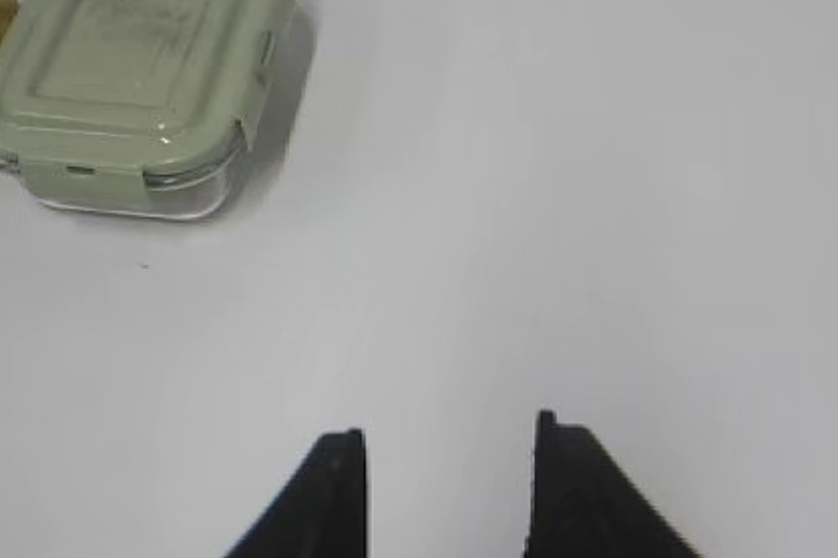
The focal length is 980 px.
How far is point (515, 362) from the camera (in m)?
0.378
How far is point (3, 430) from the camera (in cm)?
36.0
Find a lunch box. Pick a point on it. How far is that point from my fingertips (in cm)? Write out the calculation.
Where the fingertips would meet: pixel (449, 493), depth: about 12.1 cm
Lunch box: pixel (133, 59), depth: about 38.3 cm
Ahead = object depth - fingertip depth = 38.3 - 12.1 = 26.2 cm
Right of the fingertips: about -12.5 cm
Down from the fingertips: about -11.4 cm
Total distance = sqrt(ahead^2 + right^2 + down^2) = sqrt(26.2^2 + (-12.5)^2 + (-11.4)^2) = 31.2 cm
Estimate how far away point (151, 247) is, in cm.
40.6
